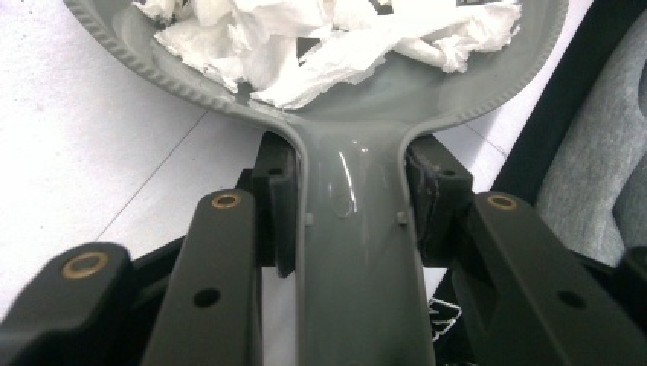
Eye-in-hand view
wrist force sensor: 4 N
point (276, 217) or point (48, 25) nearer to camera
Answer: Point (276, 217)
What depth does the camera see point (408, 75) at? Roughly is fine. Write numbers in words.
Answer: One hundred sixteen millimetres
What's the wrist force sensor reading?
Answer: The wrist force sensor reads 4 N.
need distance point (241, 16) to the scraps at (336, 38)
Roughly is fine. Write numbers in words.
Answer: Twenty-nine millimetres
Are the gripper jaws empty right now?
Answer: No, they're closed around a grey handle.
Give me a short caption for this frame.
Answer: Gripper holding grey scoop of crumpled tissue
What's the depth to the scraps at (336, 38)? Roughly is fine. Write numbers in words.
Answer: One hundred two millimetres
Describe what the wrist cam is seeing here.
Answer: A dark gripper holds a grey plastic dustpan-like scoop by its handle, with crumpled white tissue in the pan, over a white surface.
